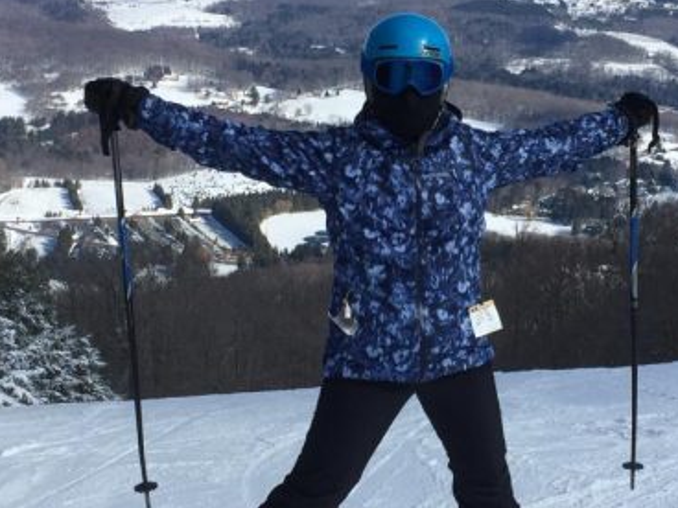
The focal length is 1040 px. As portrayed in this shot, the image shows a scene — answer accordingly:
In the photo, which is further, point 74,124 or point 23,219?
point 74,124

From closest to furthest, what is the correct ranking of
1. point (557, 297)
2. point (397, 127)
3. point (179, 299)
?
point (397, 127), point (557, 297), point (179, 299)

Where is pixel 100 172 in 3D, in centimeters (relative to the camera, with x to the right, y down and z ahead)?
(-1282, -451, 5801)

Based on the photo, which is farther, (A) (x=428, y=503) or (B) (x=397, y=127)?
(A) (x=428, y=503)

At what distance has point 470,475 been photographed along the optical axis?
3.21m

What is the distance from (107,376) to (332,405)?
32.6 m

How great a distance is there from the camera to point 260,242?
47.6 m

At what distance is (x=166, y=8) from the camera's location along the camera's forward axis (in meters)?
79.6

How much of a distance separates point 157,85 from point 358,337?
43.6m

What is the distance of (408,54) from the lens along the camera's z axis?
292 cm

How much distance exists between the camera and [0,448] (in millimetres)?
6923

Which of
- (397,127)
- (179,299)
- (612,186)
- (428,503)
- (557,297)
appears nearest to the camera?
(397,127)

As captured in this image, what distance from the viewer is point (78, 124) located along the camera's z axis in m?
56.5

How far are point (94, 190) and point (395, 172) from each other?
166 feet

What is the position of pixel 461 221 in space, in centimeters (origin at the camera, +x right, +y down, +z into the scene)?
(36, -10, 303)

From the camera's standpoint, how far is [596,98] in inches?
1536

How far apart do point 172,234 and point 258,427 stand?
133ft

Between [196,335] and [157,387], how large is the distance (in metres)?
3.27

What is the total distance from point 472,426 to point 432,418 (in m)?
0.12

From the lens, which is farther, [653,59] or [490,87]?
[653,59]

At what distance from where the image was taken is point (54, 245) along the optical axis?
4304 centimetres

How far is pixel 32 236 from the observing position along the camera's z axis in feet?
144

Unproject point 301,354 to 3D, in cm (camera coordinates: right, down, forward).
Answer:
(-127, 350, 3710)
